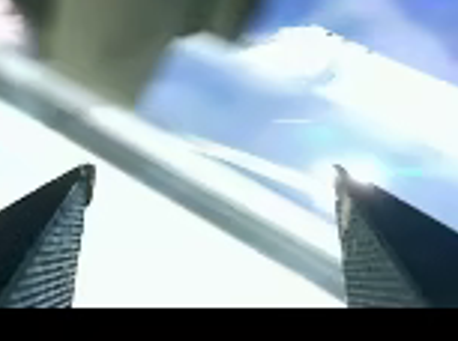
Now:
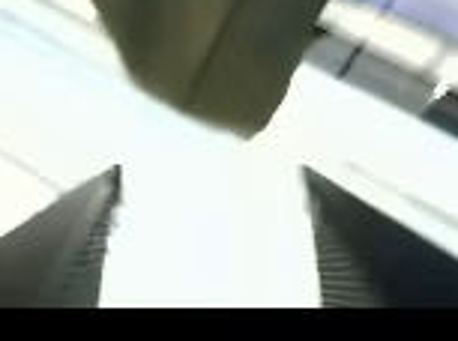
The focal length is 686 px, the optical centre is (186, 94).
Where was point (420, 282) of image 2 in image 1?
on the gripper
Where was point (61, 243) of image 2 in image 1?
on the gripper
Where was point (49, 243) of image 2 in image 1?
on the gripper
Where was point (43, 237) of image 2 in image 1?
on the gripper
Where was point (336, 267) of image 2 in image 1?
on the gripper
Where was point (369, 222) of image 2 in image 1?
on the gripper
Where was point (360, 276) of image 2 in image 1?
on the gripper
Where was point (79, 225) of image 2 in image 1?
on the gripper
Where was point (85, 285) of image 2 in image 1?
on the gripper
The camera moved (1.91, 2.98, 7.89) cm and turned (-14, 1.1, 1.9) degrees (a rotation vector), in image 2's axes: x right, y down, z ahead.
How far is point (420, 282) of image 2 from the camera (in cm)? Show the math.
Match in image 1: it moves with the camera, so can't triangulate
Depth by eye: about 10.7 cm
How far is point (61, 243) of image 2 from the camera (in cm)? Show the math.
Match in image 1: it moves with the camera, so can't triangulate
Depth by eye: about 12.1 cm
